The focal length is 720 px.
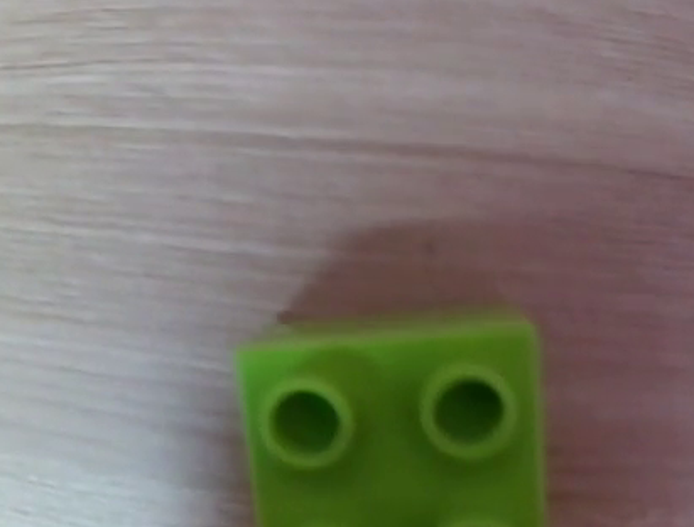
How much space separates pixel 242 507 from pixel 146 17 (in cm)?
6.9

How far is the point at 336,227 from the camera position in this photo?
9.0 cm

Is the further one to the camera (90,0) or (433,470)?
(90,0)

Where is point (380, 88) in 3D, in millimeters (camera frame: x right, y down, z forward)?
(4, -22, 88)

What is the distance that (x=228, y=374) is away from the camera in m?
0.093

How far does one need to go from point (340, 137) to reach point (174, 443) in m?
0.047

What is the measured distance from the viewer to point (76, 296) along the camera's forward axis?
0.095m

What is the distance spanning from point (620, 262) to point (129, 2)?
75mm

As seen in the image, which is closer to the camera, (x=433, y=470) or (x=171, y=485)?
(x=433, y=470)

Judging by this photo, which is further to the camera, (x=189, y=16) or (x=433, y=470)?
(x=189, y=16)

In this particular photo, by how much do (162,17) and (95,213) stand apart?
28 millimetres

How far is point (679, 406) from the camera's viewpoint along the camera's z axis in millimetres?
86

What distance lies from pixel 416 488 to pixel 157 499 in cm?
4.4

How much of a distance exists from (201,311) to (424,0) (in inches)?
1.95

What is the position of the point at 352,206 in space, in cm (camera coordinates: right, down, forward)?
(0.1, -0.7, 9.0)

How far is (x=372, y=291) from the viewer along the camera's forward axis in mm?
90

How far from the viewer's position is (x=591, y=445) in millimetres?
88

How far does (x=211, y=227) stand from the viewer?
0.301 ft

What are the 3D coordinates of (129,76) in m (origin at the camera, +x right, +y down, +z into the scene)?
(-0.030, -0.025, 0.092)

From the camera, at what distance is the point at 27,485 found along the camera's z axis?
0.321 ft

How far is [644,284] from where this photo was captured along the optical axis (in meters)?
0.086
